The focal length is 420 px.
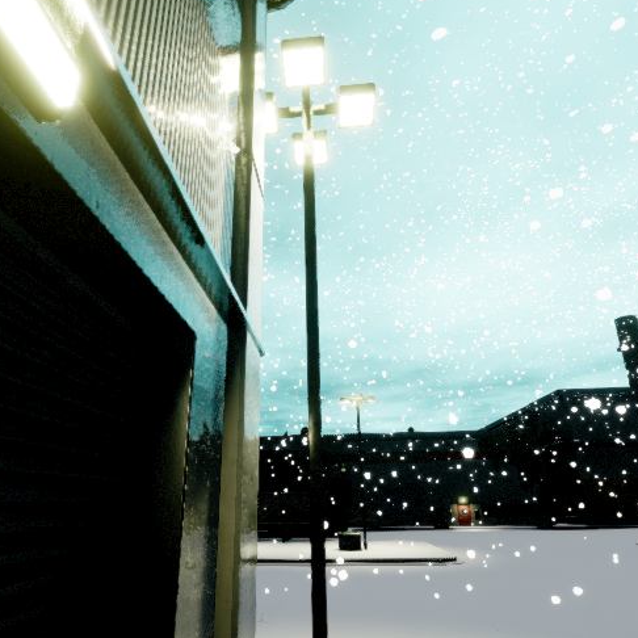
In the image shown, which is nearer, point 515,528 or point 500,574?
point 500,574

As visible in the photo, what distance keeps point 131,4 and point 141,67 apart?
13.6 inches

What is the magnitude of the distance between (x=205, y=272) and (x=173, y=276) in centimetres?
45

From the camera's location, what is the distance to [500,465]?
1963 inches

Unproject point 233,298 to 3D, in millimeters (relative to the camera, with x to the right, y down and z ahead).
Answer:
(-855, -181, 4089)

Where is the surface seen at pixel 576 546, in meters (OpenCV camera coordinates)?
(17.91, 16.02, 28.88)

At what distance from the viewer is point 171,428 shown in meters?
3.27

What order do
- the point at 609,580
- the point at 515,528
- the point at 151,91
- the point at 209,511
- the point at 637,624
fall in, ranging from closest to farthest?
the point at 151,91
the point at 209,511
the point at 637,624
the point at 609,580
the point at 515,528

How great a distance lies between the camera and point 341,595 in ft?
47.1

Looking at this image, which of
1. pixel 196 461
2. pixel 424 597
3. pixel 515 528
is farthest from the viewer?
pixel 515 528

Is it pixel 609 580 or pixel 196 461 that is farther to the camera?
pixel 609 580

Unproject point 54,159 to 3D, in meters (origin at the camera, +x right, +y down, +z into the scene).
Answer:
(-1.17, -0.69, 1.86)

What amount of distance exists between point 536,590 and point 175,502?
1757 centimetres

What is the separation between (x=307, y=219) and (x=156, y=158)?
185 inches

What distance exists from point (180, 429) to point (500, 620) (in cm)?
1274

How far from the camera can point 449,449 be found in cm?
5079

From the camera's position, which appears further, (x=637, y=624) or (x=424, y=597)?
(x=424, y=597)

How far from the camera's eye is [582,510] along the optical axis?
162 ft

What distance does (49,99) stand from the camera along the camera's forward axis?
5.58 feet

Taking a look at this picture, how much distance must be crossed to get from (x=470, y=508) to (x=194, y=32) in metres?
53.7

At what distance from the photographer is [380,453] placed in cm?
5101

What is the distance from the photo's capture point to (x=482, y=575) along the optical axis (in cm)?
1814

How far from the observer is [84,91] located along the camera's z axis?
2.08 metres
